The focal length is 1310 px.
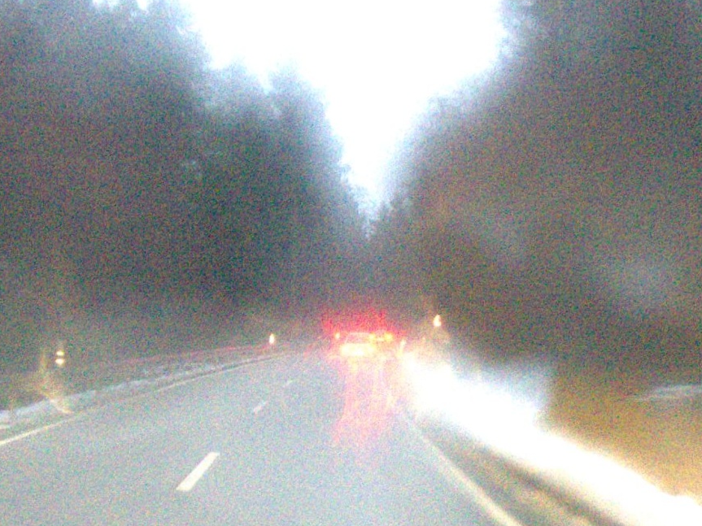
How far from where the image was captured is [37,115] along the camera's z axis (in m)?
42.3

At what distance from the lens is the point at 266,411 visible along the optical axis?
2589 cm

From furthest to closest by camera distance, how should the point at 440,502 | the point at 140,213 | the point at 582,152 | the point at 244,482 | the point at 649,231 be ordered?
the point at 140,213 > the point at 582,152 > the point at 649,231 > the point at 244,482 > the point at 440,502

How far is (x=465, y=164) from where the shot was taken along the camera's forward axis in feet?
209

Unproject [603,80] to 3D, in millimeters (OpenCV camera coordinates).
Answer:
(5123, -3528, 26974)

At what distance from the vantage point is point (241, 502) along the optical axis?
38.7 feet

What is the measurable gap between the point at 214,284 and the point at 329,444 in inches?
2406

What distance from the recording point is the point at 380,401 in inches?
1023

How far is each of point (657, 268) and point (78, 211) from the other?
2279cm

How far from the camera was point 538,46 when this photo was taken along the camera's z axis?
29.0m

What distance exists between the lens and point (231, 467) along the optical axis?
1537cm

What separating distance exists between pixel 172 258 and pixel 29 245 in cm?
2355

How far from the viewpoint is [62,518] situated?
35.7 ft

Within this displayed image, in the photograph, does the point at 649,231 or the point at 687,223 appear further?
the point at 649,231

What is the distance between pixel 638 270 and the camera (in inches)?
1280

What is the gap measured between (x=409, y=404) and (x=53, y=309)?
22.6 metres

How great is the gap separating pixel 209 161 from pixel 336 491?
66615 millimetres

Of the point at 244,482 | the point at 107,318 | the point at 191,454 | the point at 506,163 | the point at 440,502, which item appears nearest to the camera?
the point at 440,502

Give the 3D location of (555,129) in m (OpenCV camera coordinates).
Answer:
(4.68, -2.90, 30.29)

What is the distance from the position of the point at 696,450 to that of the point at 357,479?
4316 mm

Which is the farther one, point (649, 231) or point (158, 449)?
point (649, 231)

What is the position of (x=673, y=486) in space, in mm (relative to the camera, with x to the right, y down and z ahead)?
(2776, 1832, 11294)
